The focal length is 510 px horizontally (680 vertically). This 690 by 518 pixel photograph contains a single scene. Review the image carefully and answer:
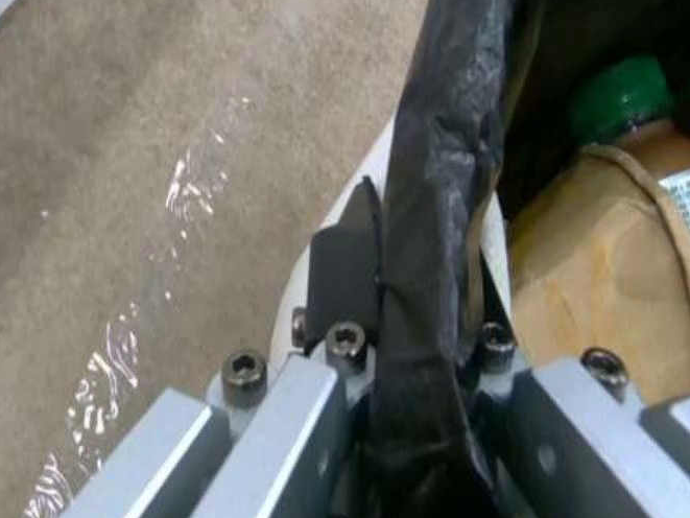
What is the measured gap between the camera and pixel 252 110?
538mm

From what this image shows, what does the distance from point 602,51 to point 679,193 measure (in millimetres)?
48

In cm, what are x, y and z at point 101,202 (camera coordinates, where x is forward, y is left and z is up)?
(46.1, 22.2, 3.9)

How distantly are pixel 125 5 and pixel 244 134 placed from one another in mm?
166

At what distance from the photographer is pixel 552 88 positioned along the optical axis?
20.1cm

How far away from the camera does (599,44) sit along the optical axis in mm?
186

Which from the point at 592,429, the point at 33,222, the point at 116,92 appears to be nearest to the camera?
the point at 592,429

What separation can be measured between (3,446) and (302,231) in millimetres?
281

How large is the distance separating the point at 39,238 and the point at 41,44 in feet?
0.514

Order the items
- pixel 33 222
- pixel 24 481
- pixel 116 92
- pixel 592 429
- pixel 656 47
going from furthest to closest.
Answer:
pixel 116 92, pixel 33 222, pixel 24 481, pixel 656 47, pixel 592 429

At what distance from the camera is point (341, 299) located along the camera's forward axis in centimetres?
10.7

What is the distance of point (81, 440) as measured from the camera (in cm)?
40.4

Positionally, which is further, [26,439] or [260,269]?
[260,269]

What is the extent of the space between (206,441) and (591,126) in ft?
0.596

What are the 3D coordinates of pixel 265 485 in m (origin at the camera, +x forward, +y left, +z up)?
(0.069, 0.011, -0.023)

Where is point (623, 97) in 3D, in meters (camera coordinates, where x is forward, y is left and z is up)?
(0.198, -0.109, 0.048)

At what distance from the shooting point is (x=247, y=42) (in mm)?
562

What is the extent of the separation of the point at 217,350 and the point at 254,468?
398 mm

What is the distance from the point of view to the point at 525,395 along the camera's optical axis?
0.090 metres

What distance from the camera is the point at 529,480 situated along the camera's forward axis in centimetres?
9.0

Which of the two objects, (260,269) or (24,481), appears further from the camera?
(260,269)

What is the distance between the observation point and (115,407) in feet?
1.367

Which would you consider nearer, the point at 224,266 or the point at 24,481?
the point at 24,481
